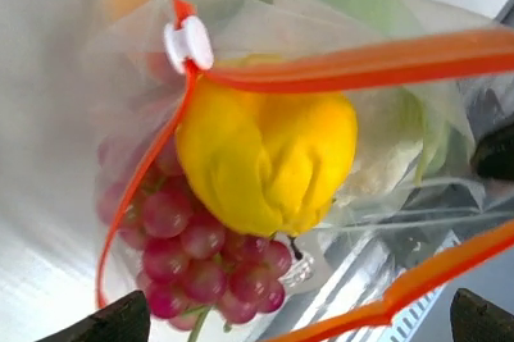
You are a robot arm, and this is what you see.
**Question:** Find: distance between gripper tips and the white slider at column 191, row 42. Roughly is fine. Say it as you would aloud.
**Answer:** three inches

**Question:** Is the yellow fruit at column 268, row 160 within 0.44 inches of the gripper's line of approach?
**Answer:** no

